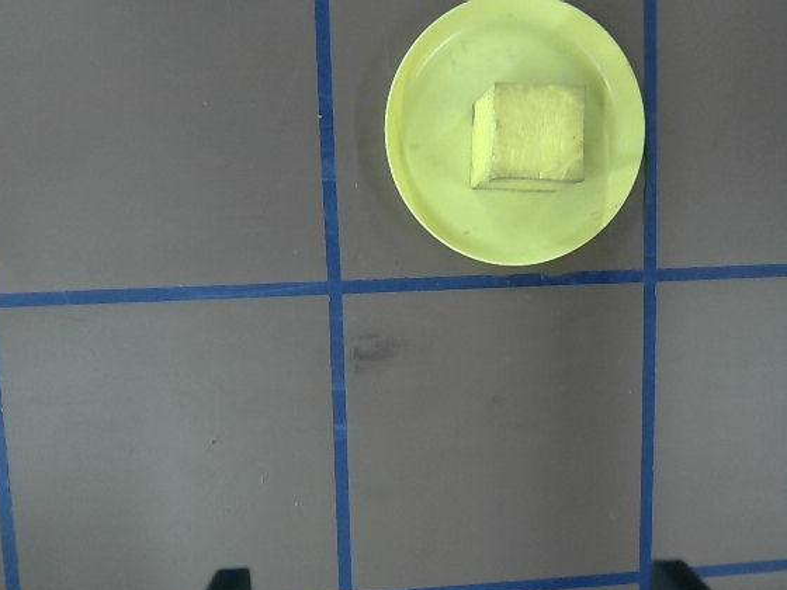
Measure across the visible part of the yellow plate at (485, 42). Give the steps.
Physical size: about 18.3 cm
Edges: (385, 132), (642, 132)
Size in the image = 642 - 385 = 257 px
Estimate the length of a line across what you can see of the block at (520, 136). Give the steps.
Physical size: about 7.4 cm
Edges: (472, 136), (582, 136)
Size in the image = 582 - 472 = 110 px
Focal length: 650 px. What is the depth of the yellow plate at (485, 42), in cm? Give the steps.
Distance = focal length * physical size / size in the image = 650 * 18.3 / 257 = 46.3 cm
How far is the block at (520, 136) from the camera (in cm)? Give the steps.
Distance = focal length * physical size / size in the image = 650 * 7.4 / 110 = 43.7 cm
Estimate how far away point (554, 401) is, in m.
0.495
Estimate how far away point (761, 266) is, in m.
0.497
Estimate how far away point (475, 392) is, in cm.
48.9
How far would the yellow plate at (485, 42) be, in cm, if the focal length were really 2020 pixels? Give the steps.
Distance = focal length * physical size / size in the image = 2020 * 18.3 / 257 = 143.8 cm
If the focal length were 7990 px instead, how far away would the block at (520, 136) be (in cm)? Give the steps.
Distance = focal length * physical size / size in the image = 7990 * 7.4 / 110 = 537.5 cm
